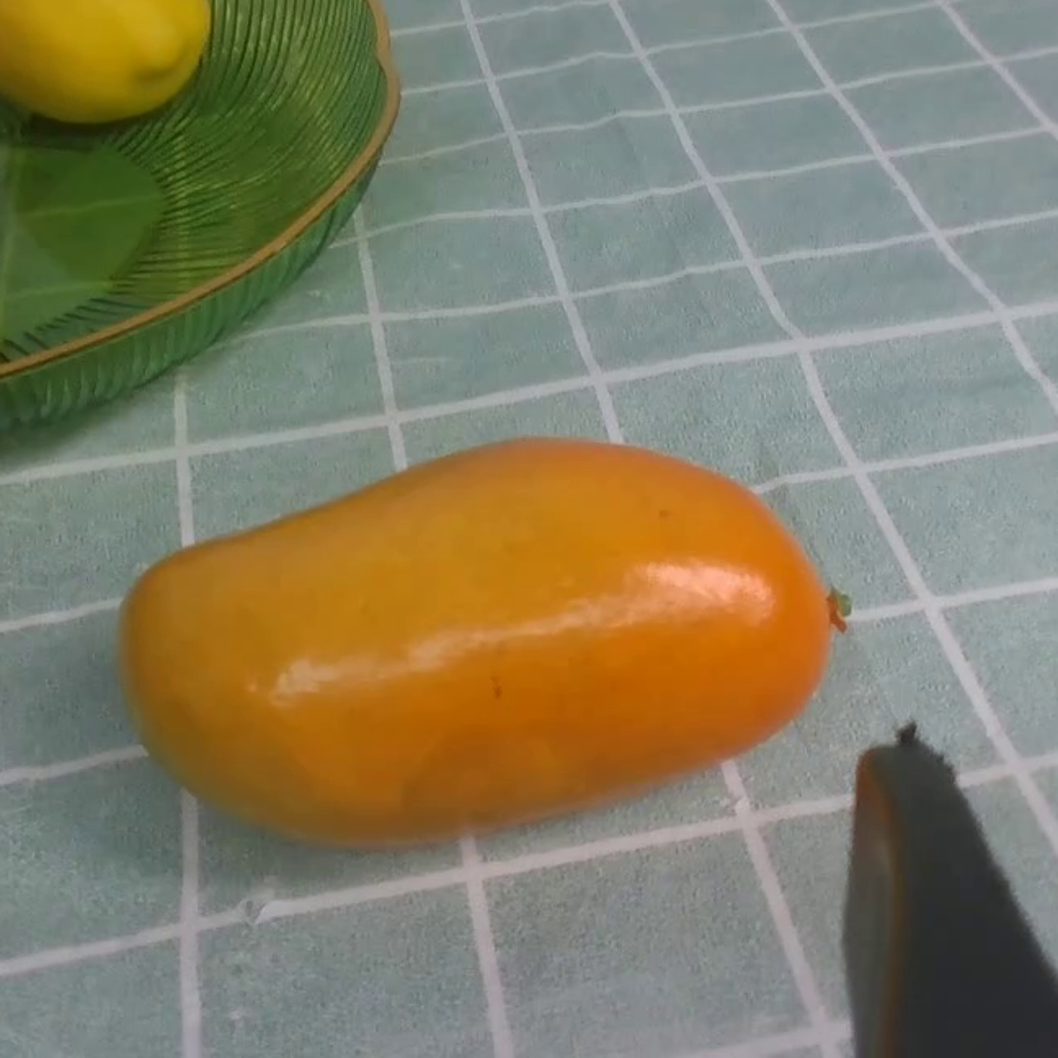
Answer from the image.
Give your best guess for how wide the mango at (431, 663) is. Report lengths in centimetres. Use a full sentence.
The mango at (431, 663) is roughly 6.2 centimetres across.

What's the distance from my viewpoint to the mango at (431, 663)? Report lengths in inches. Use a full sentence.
The mango at (431, 663) appears at a camera distance of 8.9 inches.

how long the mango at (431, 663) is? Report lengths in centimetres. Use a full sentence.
The longest visible dimension of the mango at (431, 663) is 11.2 centimetres.

